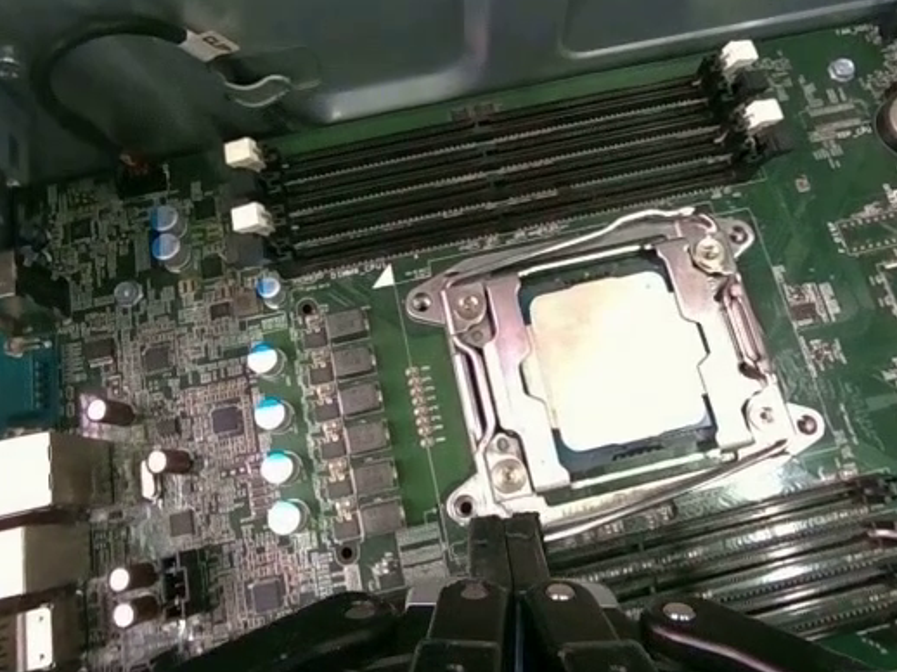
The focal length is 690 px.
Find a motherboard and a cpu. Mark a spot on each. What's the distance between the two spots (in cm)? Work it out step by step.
Motherboard: pixel (882, 271), depth ≈ 20.0 cm
Cpu: pixel (619, 359), depth ≈ 18.5 cm
Difference across the image ≈ 8.5 cm
Depth difference = 20.0 − 18.5 = 1.5 cm
Total distance = √(difference across the image² + depth difference²) = √(8.5² + 1.5²) = 8.6 cm
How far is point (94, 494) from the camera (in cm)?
17.6
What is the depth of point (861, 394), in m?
0.189
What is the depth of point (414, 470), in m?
0.184
